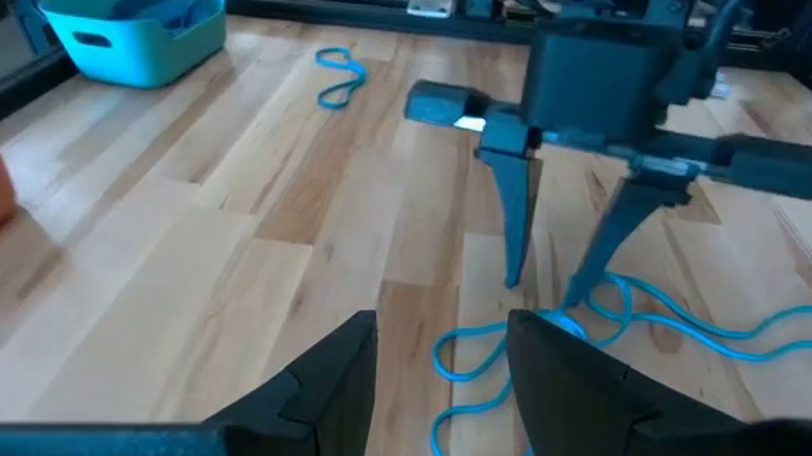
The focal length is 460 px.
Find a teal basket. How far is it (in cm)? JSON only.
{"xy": [137, 51], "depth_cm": 37.3}
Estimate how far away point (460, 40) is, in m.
0.529
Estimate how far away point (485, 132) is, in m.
0.225
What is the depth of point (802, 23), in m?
0.489
